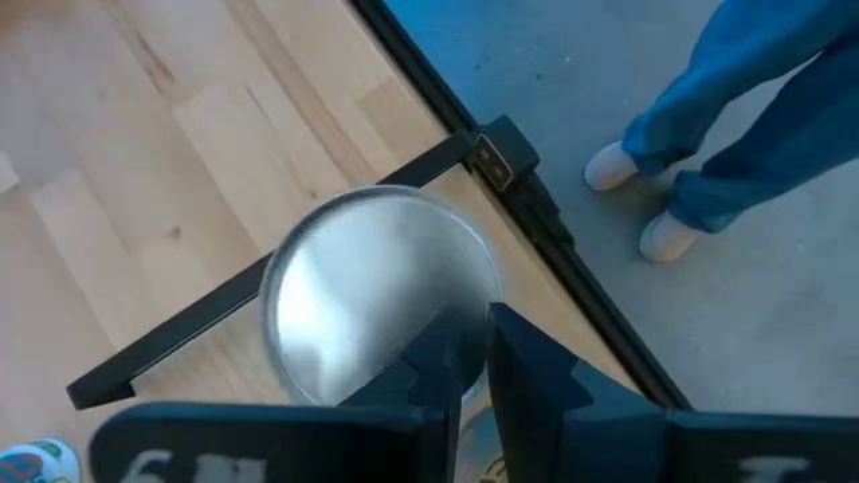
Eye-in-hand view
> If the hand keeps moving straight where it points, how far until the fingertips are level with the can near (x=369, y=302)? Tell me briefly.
Estimated 0.011 meters.
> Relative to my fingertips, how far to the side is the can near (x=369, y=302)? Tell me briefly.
Best guess: 0.028 meters left.
